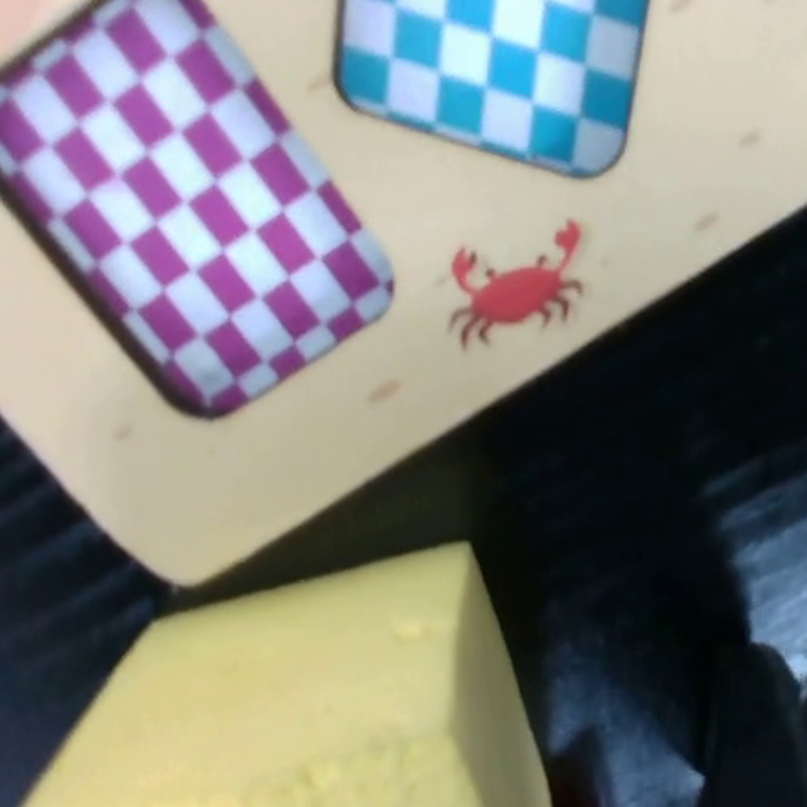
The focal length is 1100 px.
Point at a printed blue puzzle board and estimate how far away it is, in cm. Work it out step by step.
Location: (528, 80)
Opposite edges: (340, 88), (633, 88)
Span in the image = 633 - 340 = 293 px
True span ≈ 2.5 cm
Distance = focal length * true span / span in the image = 1100 * 2.5 / 293 = 9.4 cm
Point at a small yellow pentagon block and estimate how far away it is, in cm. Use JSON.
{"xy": [322, 726], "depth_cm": 8.8}
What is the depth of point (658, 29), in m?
0.096
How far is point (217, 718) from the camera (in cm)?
9.3
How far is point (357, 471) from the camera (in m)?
0.106
